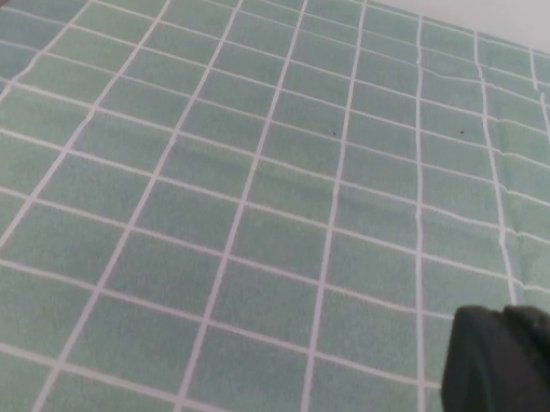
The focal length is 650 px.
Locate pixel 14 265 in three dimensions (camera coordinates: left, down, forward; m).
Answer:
(0.120, 0.028, 0.298)

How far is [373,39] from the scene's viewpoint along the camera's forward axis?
21.09 inches

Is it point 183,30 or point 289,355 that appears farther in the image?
point 183,30

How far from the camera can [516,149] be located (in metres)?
0.46

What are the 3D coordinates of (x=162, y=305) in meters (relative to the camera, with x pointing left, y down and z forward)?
(0.052, 0.046, 0.301)

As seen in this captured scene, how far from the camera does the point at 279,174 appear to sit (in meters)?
0.39

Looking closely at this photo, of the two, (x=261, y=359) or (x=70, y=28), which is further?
(x=70, y=28)

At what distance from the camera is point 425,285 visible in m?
0.34

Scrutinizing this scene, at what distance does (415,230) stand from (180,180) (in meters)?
0.14

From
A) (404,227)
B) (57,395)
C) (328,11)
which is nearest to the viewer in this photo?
(57,395)

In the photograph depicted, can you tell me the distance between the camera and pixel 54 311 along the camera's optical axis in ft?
0.94

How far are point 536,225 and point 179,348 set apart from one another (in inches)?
9.33

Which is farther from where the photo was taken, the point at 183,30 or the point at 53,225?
the point at 183,30

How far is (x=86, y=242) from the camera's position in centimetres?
31.7

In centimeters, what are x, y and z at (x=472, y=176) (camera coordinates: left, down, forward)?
(-12.5, -1.9, 42.1)

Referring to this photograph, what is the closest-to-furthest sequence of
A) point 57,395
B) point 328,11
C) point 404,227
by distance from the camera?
point 57,395, point 404,227, point 328,11

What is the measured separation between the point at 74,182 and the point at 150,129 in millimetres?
65

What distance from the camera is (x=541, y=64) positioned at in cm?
56.8

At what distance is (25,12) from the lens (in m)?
0.47

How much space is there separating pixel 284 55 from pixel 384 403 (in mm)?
284

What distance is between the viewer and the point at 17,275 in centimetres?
29.6

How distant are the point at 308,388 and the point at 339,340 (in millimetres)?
30

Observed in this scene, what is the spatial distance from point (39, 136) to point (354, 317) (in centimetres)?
20.3
